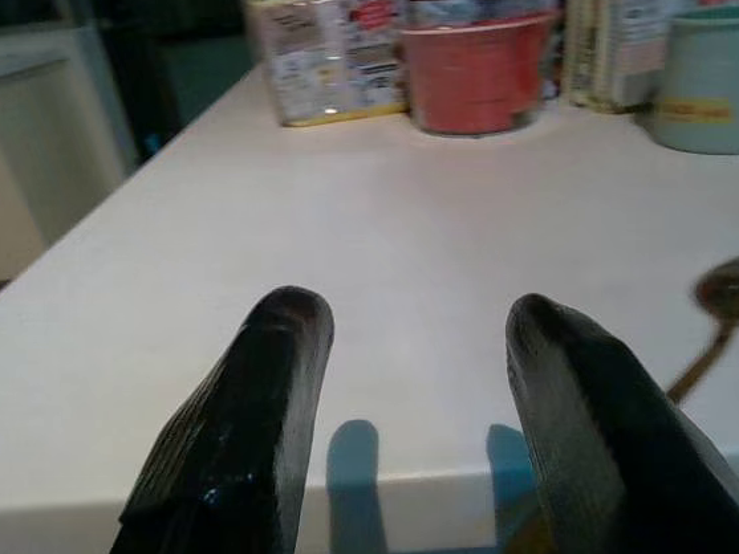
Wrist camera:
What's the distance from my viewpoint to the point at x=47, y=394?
The point at x=47, y=394 sits about 8.3 inches away.
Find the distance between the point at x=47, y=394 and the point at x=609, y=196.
Around 11.6 inches, point to point.
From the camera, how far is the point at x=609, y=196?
Roughly 12.0 inches from the viewpoint.
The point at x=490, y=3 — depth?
About 19.1 inches.
